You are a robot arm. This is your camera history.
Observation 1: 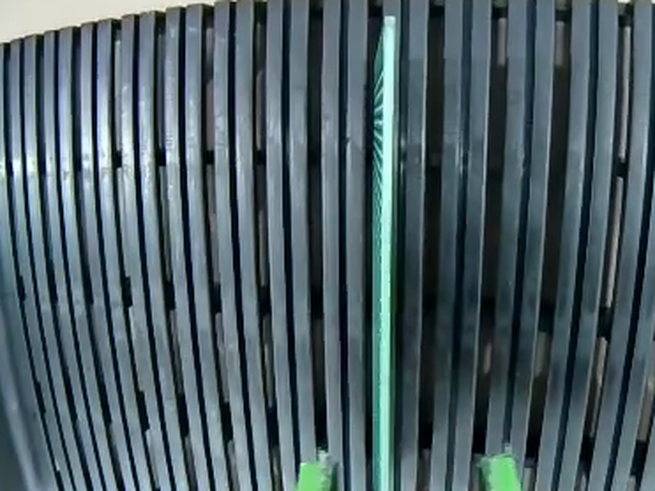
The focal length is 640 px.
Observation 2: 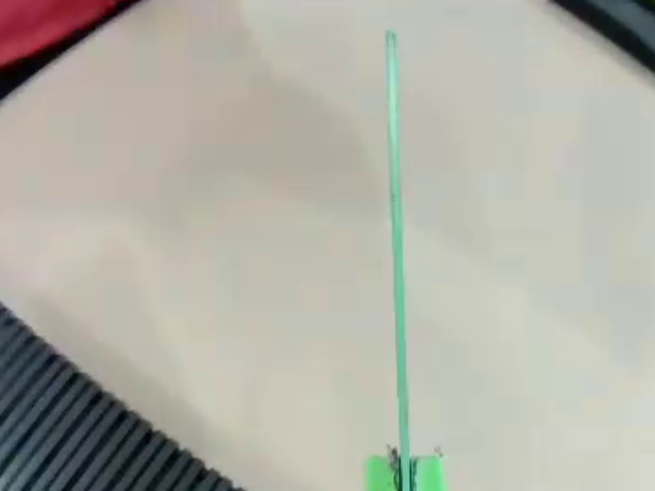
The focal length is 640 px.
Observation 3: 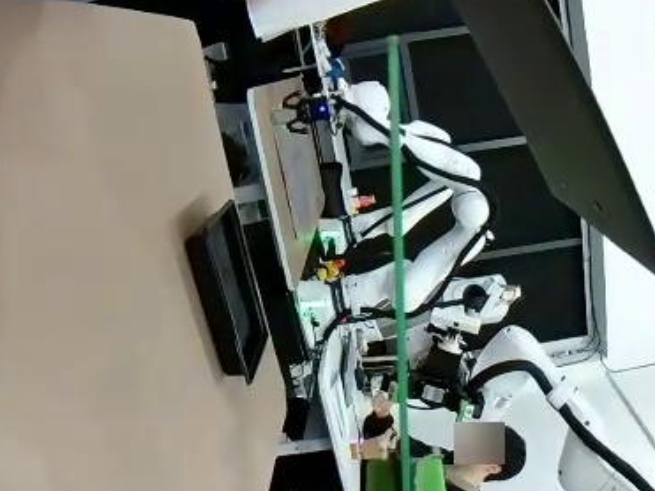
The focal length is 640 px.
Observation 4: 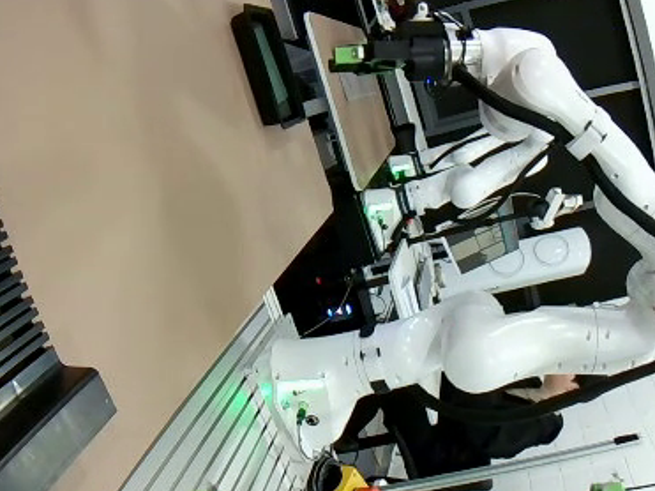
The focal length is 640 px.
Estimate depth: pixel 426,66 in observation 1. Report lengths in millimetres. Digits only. 158
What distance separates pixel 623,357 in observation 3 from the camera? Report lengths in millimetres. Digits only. 4874
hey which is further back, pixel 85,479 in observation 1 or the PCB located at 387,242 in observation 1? pixel 85,479 in observation 1
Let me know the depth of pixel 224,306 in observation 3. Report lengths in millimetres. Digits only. 684
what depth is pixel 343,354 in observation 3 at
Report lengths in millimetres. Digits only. 2415
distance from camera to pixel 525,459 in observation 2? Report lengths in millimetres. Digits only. 349
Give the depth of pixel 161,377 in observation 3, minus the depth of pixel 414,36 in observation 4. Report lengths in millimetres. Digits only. -366
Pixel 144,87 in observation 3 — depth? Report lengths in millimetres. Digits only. 605
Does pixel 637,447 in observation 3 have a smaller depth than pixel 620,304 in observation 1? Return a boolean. false
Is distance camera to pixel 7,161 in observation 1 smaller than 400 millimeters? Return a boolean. true
